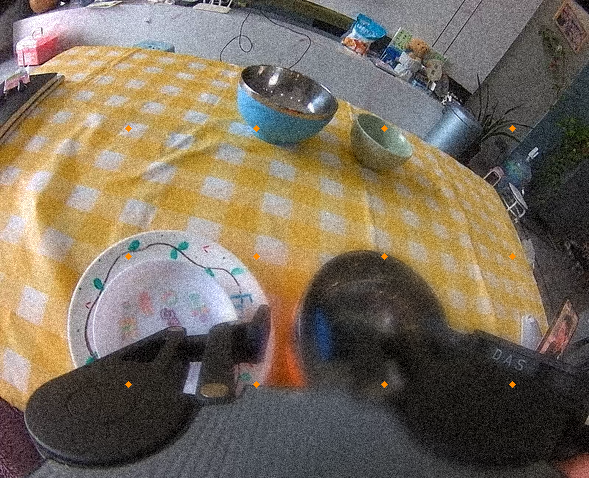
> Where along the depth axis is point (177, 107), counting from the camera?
around 313 mm
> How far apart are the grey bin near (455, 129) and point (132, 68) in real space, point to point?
around 1604 mm
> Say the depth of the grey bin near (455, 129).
around 1309 mm
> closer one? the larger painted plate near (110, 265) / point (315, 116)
the larger painted plate near (110, 265)
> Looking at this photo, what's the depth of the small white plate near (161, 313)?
around 166 mm
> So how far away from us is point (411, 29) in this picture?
around 1189 mm
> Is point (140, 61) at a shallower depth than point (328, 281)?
no
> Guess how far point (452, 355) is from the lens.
around 75 mm
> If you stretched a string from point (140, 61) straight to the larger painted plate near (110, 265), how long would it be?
around 416 mm
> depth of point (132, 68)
around 333 mm
